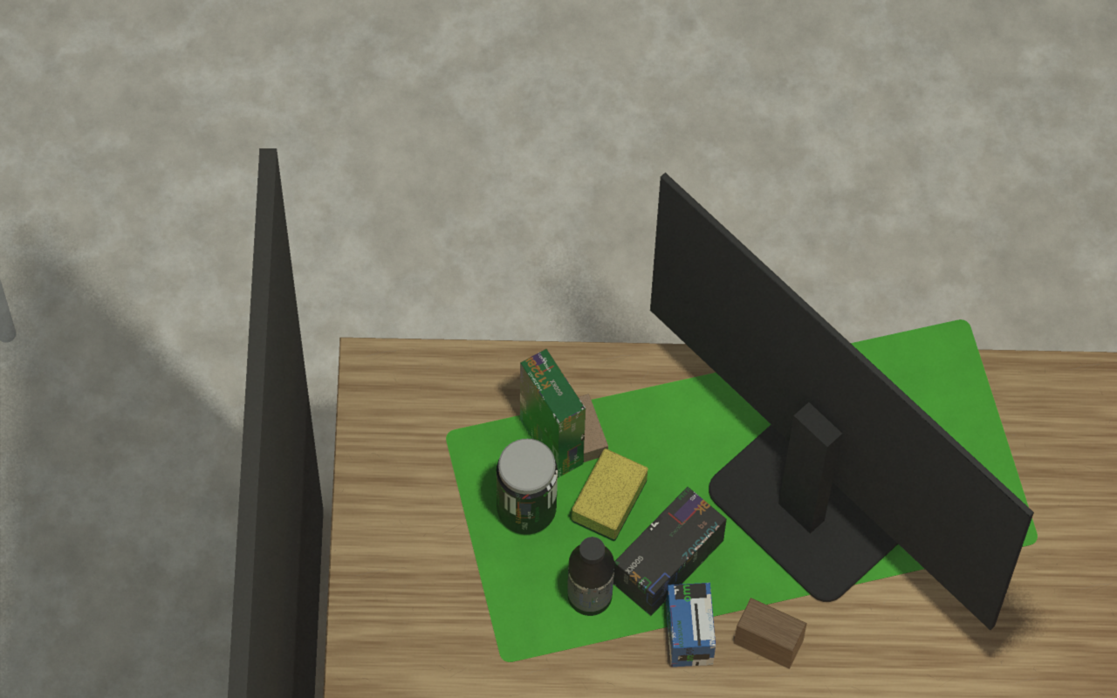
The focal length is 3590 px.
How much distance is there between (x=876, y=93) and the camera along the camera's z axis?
5.385 meters

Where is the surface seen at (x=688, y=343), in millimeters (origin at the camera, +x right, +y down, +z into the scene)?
(159, -7, 4386)

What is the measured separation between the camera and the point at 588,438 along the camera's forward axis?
4.451 meters

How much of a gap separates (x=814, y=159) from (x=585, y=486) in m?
1.085

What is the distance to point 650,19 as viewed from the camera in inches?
213.97

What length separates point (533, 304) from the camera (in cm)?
523.2

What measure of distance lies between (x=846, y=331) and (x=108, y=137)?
1.131 m

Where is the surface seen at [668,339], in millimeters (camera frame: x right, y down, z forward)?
(160, -13, 5211)

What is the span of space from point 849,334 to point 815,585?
88.7 centimetres

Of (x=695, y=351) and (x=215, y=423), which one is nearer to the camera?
(x=695, y=351)

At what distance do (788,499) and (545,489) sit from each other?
1.009ft

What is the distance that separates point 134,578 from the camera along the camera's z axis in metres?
5.047

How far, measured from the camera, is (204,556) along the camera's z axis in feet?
16.607

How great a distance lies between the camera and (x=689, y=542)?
434.8cm

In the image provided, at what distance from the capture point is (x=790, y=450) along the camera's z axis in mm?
4281

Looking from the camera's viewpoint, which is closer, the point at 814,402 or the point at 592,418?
the point at 814,402

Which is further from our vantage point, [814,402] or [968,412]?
[968,412]
